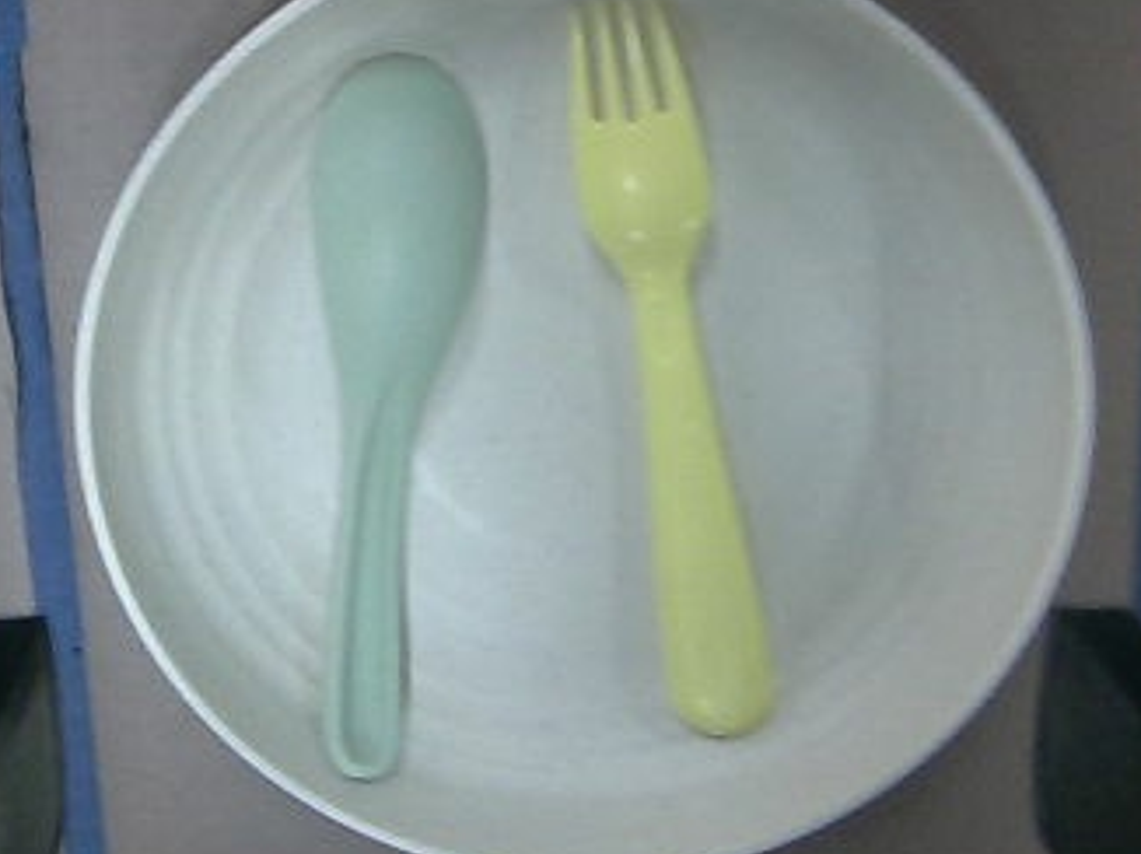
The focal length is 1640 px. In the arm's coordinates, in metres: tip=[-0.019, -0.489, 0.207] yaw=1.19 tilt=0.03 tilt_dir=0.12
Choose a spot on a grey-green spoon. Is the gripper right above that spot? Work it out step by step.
Grey-green spoon: at (393, 145)
Going straight down, the gripper lands at: (492, 236)
Error right in the picture ≈ -0.020 m
Error up in the picture ≈ 0.021 m
Picture right, in the arm's axes = (cos(yaw), sin(yaw)) = (cos(1.19), sin(1.19)) = (0.372, 0.928)
Picture up, in the arm's axes = (-sin(yaw), cos(yaw)) = (-0.928, 0.372)
Move = error right × picture right + error up × picture up = -0.020 × (0.372, 0.928) + 0.021 × (-0.928, 0.372) = (-0.027, -0.011) m
Goal = tip + move = (-0.019, -0.489) + (-0.027, -0.011) = (-0.046, -0.500) m
Length of the move = √((-0.027)² + (-0.011)²) = 0.029 m
Lined up (within 0.02 m)? 0.029 ≥ 0.02, so no
